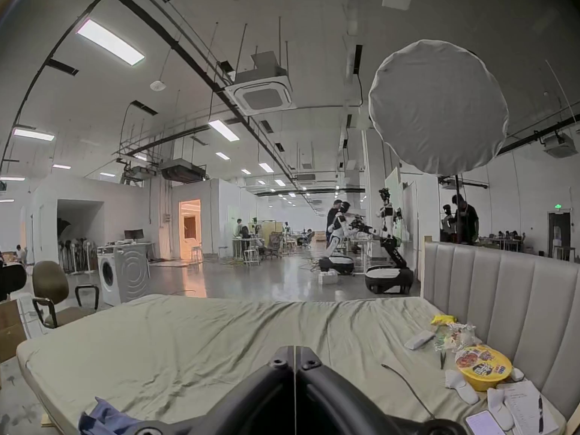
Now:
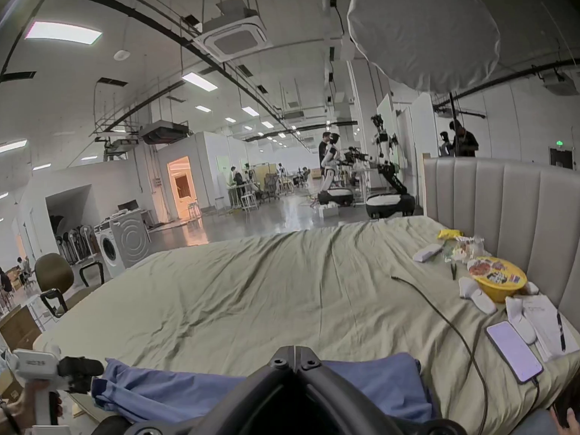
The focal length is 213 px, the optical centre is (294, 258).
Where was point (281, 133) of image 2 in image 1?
[292, 192]
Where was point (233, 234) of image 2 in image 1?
[231, 286]
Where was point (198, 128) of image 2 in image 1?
[215, 174]
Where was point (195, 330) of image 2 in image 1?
[187, 391]
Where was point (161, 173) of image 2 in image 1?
[172, 210]
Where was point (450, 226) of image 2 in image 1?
[444, 309]
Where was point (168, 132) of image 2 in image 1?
[185, 171]
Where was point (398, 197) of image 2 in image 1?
[397, 271]
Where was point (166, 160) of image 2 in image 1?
[178, 198]
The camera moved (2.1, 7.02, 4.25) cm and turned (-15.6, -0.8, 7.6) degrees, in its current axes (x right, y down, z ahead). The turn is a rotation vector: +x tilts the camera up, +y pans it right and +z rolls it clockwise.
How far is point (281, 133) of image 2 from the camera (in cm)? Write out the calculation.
Match in image 1: (292, 192)
Lens distortion: too large to triangulate
Estimated depth ≈ 683.8 cm
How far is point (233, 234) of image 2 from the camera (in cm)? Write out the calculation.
Match in image 1: (231, 286)
Lens distortion: small
Corrected for the turn = (231, 286) rotated by (15.6, 0.8, -7.6) degrees = (235, 236)
Shift in x = 235 - 233 = 2 px, too small to triangulate
Estimated depth ≈ 379.9 cm
